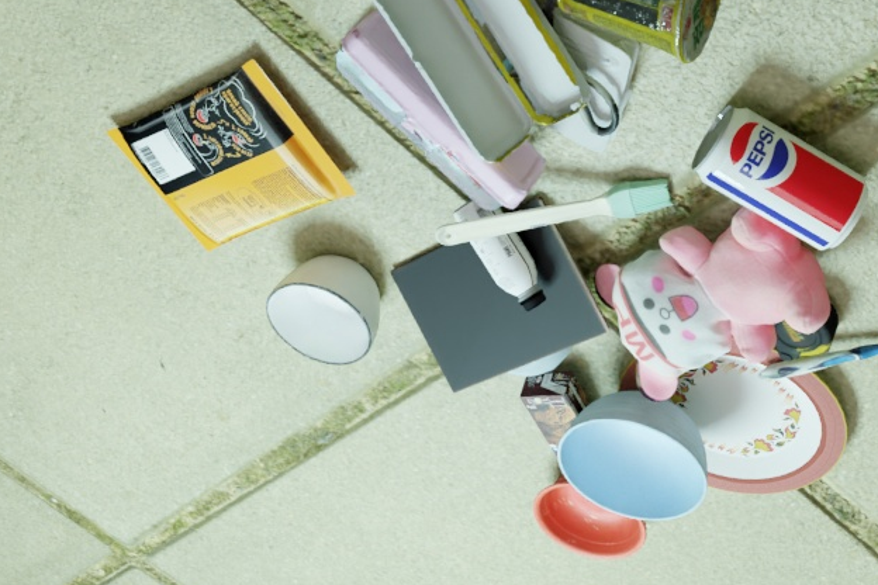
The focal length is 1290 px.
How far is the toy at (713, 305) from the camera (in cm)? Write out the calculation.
Edges: (621, 339), (814, 255)
True size ~ 18.8 cm
Apparent size = sqrt((814 - 621)**2 + (339 - 255)**2) = 210 px
Distance = focal length * true size / apparent size = 1290 * 18.8 / 210 = 115.5 cm
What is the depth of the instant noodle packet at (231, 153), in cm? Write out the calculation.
Edges: (110, 131), (353, 194)
True size ~ 24.5 cm
Apparent size = sqrt((353 - 110)**2 + (194 - 131)**2) = 251 px
Distance = focal length * true size / apparent size = 1290 * 24.5 / 251 = 125.9 cm
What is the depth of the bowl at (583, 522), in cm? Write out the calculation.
Edges: (538, 495), (637, 549)
True size ~ 12.6 cm
Apparent size = sqrt((637 - 538)**2 + (549 - 495)**2) = 113 px
Distance = focal length * true size / apparent size = 1290 * 12.6 / 113 = 143.8 cm
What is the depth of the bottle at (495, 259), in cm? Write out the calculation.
Edges: (469, 201), (535, 305)
True size ~ 11.3 cm
Apparent size = sqrt((535 - 469)**2 + (305 - 201)**2) = 123 px
Distance = focal length * true size / apparent size = 1290 * 11.3 / 123 = 118.5 cm
